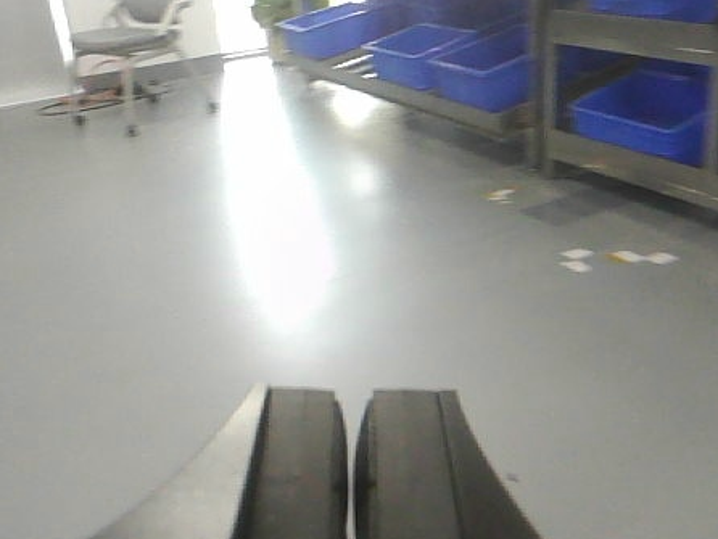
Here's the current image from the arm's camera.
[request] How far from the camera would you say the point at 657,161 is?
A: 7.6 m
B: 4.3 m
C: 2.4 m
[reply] C
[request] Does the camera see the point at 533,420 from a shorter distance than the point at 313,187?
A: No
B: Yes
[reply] B
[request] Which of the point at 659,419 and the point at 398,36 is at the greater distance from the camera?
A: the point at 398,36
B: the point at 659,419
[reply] A
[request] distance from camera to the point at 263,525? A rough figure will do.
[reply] 0.1 m
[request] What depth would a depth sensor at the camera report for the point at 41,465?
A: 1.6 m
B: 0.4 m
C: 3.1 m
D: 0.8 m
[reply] A
